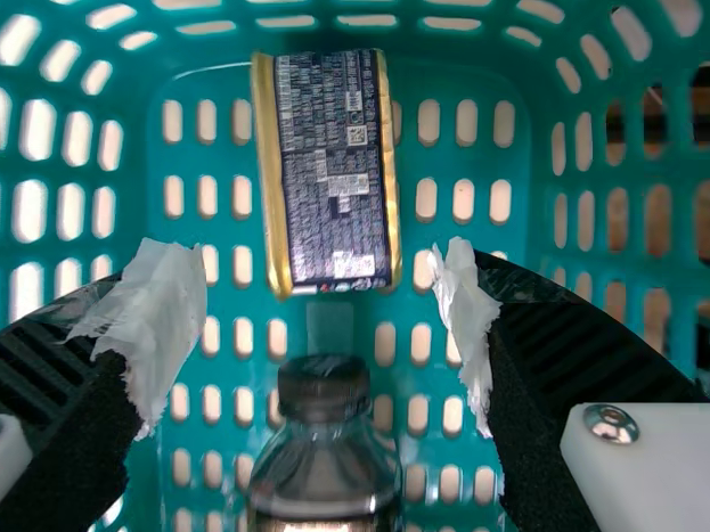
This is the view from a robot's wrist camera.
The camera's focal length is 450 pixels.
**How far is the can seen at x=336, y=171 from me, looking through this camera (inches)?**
6.8 in

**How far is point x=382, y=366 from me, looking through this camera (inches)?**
8.9 in

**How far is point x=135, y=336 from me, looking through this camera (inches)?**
3.6 in

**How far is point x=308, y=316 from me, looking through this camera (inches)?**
8.8 in

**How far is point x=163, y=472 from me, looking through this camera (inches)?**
9.4 in

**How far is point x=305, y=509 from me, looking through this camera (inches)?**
6.7 in

